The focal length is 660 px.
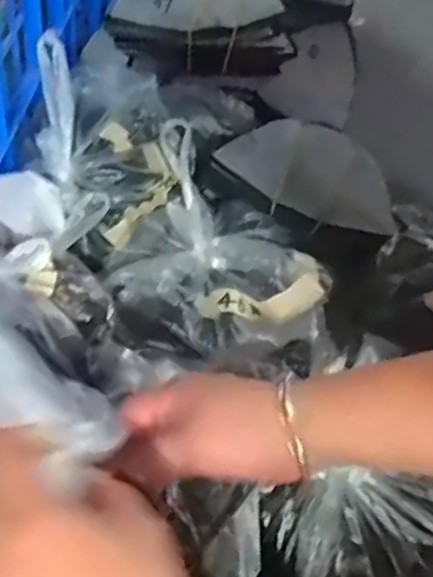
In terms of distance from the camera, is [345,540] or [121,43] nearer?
[345,540]

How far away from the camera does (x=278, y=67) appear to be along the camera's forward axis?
2.236ft

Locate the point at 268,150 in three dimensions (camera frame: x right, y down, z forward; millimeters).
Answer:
(47, -125, 596)

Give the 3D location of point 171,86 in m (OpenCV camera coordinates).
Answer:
(-0.046, -0.207, 0.659)

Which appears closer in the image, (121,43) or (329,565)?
(329,565)

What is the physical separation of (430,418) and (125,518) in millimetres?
147

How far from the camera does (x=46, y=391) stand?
36.5 cm

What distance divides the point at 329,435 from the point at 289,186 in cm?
28.0

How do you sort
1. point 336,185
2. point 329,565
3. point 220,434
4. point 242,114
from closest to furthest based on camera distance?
point 220,434, point 329,565, point 336,185, point 242,114

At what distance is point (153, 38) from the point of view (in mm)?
614

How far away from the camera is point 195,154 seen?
582mm

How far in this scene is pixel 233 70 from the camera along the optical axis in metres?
0.66

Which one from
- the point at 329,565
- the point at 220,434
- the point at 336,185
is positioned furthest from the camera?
the point at 336,185

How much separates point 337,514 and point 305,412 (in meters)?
0.15

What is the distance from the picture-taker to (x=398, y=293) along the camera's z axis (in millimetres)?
569

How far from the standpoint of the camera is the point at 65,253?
0.50 meters

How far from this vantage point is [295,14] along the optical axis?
27.99 inches

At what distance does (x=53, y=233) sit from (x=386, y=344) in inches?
11.89

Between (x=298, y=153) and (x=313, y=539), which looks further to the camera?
(x=298, y=153)

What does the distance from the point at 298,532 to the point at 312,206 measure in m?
0.25

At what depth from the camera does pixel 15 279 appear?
0.45 metres

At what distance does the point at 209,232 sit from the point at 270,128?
14.0 cm

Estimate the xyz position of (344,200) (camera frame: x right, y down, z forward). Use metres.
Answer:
(0.108, -0.076, 0.572)
